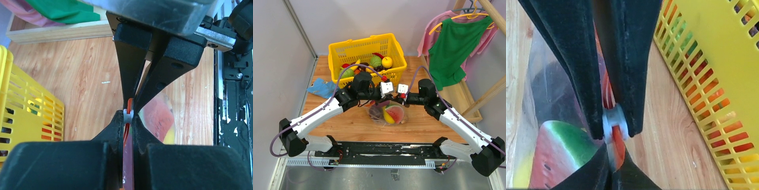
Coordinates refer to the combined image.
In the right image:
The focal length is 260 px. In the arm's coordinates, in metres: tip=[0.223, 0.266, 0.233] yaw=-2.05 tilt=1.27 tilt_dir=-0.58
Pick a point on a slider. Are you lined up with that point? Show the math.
Slider: pixel (612, 121)
Where the gripper would land, going straight down: (571, 188)
Error right in the image ≈ -0.014 m (measured parallel to the ground, though from here the point appears right of the landing spot)
Error up in the image ≈ -0.003 m
Image right, in the arm's axes = (cos(yaw), sin(yaw)) = (cos(-2.05), sin(-2.05)) = (-0.461, -0.887)
Image up, in the arm's axes = (-sin(yaw), cos(yaw)) = (0.887, -0.461)
Move = error right × image right + error up × image up = -0.014 × (-0.461, -0.887) + (-0.003) × (0.887, -0.461) = (0.004, 0.014) m
Target = tip + move = (0.223, 0.266) + (0.004, 0.014) = (0.227, 0.280) m
Length of the move = √(0.004² + 0.014²) = 0.015 m
Lined up (within 0.02 m)? 0.015 < 0.02, so yes
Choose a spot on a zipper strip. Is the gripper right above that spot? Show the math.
Zipper strip: pixel (617, 145)
Where the gripper would land, going straight down: (571, 188)
Error right in the image ≈ -0.008 m (measured parallel to the ground, though from here the point appears right of the landing spot)
Error up in the image ≈ -0.009 m (measured parallel to the ground, though from here the point appears above the landing spot)
Image right, in the arm's axes = (cos(yaw), sin(yaw)) = (cos(-2.05), sin(-2.05)) = (-0.461, -0.887)
Image up, in the arm's axes = (-sin(yaw), cos(yaw)) = (0.887, -0.461)
Move = error right × image right + error up × image up = -0.008 × (-0.461, -0.887) + (-0.009) × (0.887, -0.461) = (-0.004, 0.011) m
Target = tip + move = (0.223, 0.266) + (-0.004, 0.011) = (0.219, 0.277) m
Length of the move = √((-0.004)² + 0.011²) = 0.012 m
Lined up (within 0.02 m)? 0.012 < 0.02, so yes
